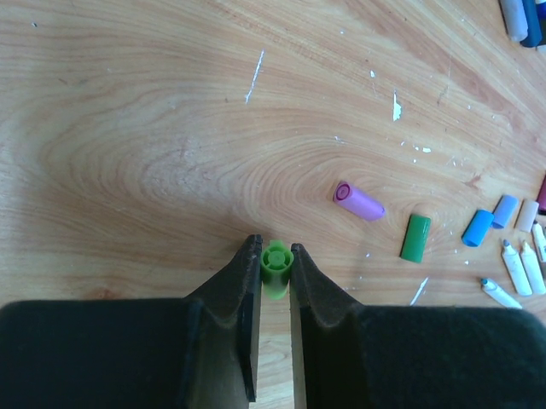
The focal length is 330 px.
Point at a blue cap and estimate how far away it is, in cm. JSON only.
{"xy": [476, 230], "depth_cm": 26.3}
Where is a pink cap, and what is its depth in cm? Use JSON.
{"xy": [350, 198], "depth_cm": 16.8}
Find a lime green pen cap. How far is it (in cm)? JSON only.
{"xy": [277, 257], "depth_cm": 12.6}
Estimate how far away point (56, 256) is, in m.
0.109
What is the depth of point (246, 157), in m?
0.141
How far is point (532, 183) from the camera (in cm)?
33.0
